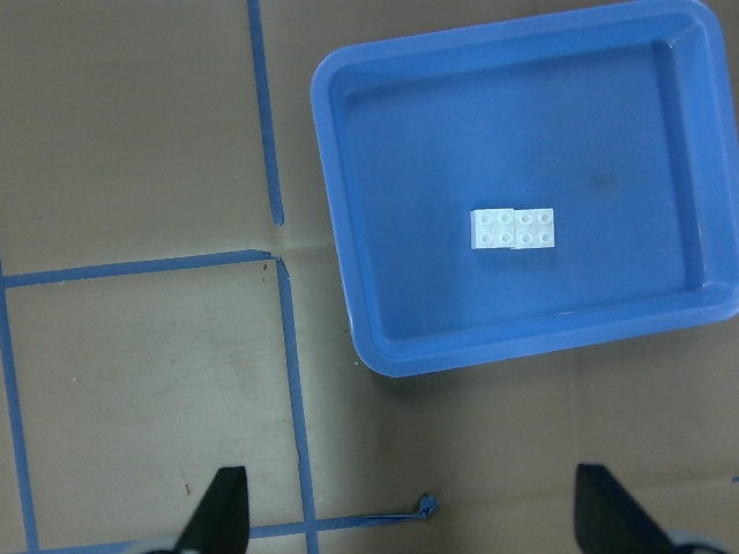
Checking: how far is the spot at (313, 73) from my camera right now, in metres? around 0.448 metres
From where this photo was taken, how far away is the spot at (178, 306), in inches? around 17.8 inches
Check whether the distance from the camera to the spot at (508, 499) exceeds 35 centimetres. yes
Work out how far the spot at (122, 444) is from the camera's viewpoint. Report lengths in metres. around 0.457 metres
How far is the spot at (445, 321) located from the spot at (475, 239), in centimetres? around 7.5 centimetres
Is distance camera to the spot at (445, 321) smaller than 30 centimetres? no
